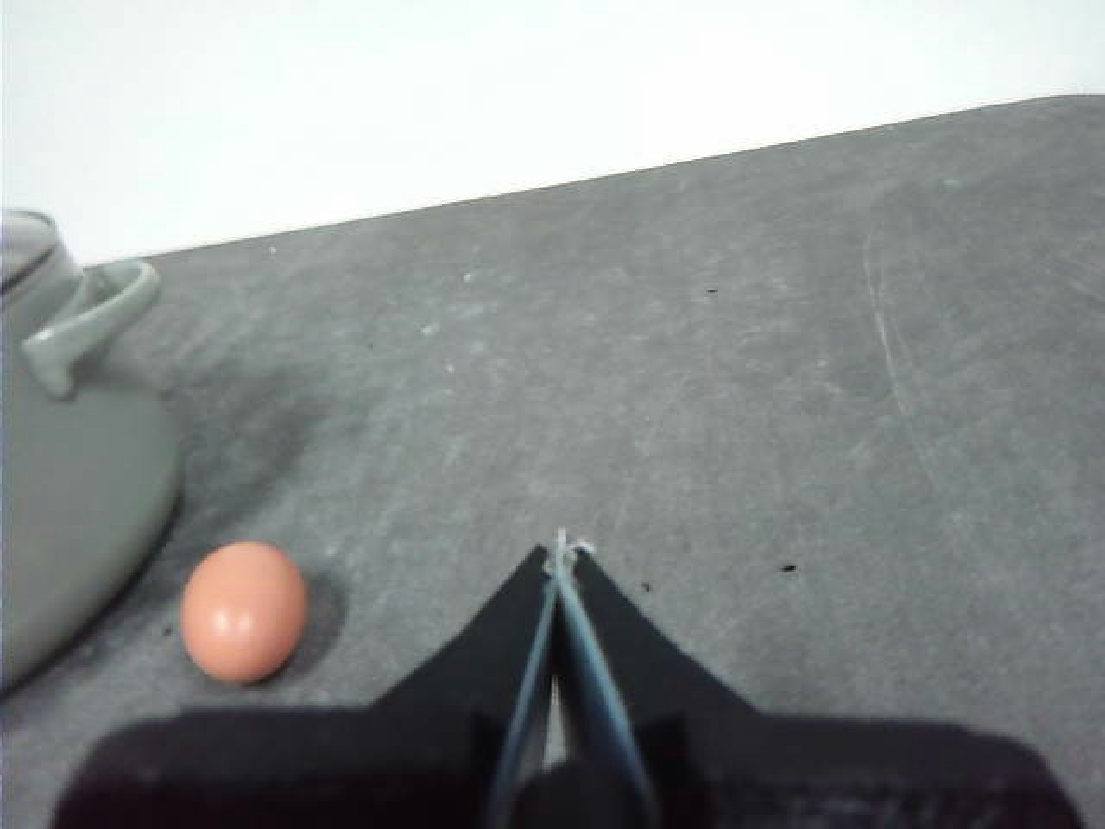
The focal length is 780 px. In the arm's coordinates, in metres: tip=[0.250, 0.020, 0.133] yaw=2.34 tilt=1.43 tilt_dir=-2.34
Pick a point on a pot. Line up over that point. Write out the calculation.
Pot: pixel (69, 467)
Going straight down, the gripper lands: below the image
Error right in the image ≈ -0.199 m
Error up in the image ≈ 0.145 m
Image right, in the arm's axes = (cos(yaw), sin(yaw)) = (cos(2.34), sin(2.34)) = (-0.696, 0.718)
Image up, in the arm's axes = (-sin(yaw), cos(yaw)) = (-0.718, -0.696)
Move = error right · image right + error up · image up = -0.199 · (-0.696, 0.718) + 0.145 · (-0.718, -0.696) = (0.034, -0.244) m
Target = tip + move = (0.250, 0.020) + (0.034, -0.244) = (0.284, -0.224) m
Distance to move = √(0.034² + (-0.244)²) = 0.246 m
Lined up before the move (within 0.02 m)? 0.246 ≥ 0.02, so no
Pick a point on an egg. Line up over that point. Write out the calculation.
Egg: pixel (244, 610)
Going straight down, the gripper lands: below the image
Error right in the image ≈ -0.128 m
Error up in the image ≈ 0.099 m
Image right, in the arm's axes = (cos(yaw), sin(yaw)) = (cos(2.34), sin(2.34)) = (-0.696, 0.718)
Image up, in the arm's axes = (-sin(yaw), cos(yaw)) = (-0.718, -0.696)
Move = error right · image right + error up · image up = -0.128 · (-0.696, 0.718) + 0.099 · (-0.718, -0.696) = (0.018, -0.161) m
Target = tip + move = (0.250, 0.020) + (0.018, -0.161) = (0.268, -0.141) m
Distance to move = √(0.018² + (-0.161)²) = 0.162 m
Lined up before the move (within 0.02 m)? 0.162 ≥ 0.02, so no
